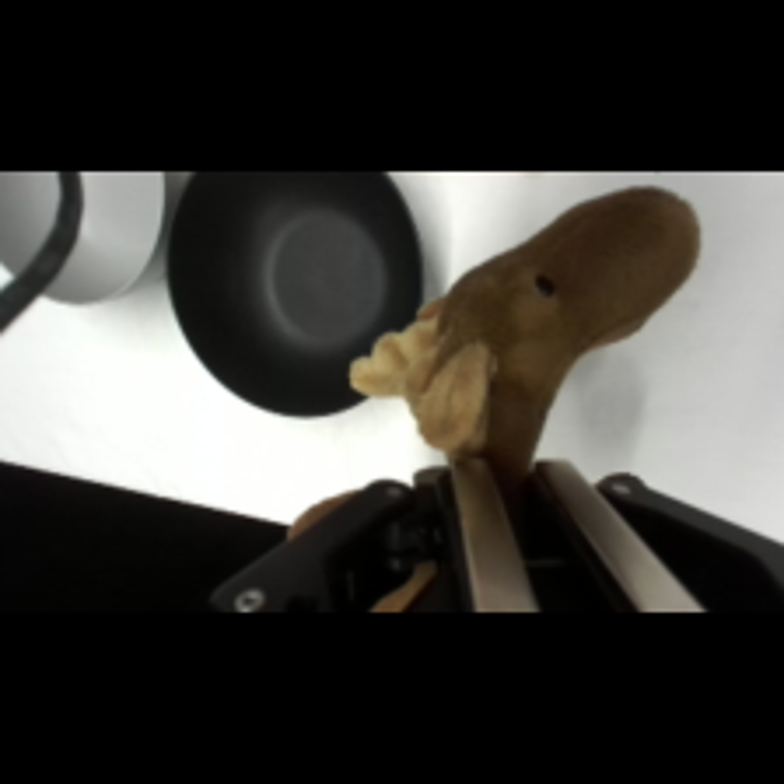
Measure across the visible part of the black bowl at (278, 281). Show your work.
True span ≈ 16.7 cm
Opposite edges: (173, 294), (421, 294)
Apparent span = 421 − 173 = 248 px
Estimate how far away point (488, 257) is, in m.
0.28
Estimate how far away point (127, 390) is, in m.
0.39
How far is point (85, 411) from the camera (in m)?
0.40
